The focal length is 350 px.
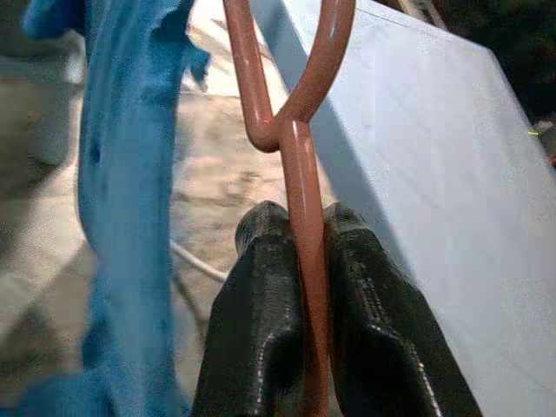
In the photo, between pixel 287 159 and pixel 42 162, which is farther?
pixel 42 162

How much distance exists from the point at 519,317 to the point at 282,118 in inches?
17.30

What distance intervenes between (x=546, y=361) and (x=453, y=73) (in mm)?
451

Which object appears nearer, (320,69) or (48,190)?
(320,69)

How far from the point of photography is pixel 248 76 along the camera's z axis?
0.325ft

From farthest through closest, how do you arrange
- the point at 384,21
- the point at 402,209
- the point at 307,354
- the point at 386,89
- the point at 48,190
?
the point at 48,190 → the point at 384,21 → the point at 386,89 → the point at 402,209 → the point at 307,354

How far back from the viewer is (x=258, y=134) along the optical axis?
3.66 inches

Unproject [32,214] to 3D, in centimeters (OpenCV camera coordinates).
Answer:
(-58.6, 2.0, 83.9)

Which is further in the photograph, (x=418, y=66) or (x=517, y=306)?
(x=418, y=66)

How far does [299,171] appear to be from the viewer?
82 mm

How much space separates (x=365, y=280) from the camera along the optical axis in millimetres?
63

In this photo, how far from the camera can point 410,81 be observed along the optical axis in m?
0.46

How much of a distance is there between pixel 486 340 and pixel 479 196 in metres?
0.20

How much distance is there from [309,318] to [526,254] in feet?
1.80

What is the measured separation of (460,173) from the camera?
447mm

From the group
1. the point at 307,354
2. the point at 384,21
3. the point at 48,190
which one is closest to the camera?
the point at 307,354

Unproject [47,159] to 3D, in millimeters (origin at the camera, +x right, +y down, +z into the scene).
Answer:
(-574, -116, 874)

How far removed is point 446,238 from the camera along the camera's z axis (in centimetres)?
35.5

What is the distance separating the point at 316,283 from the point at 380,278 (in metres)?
0.01

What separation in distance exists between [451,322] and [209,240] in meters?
0.79

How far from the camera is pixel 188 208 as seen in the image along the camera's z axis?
1.00m

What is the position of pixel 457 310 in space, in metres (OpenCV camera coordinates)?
(0.163, 0.095, 0.315)

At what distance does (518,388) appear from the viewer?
1.094 ft
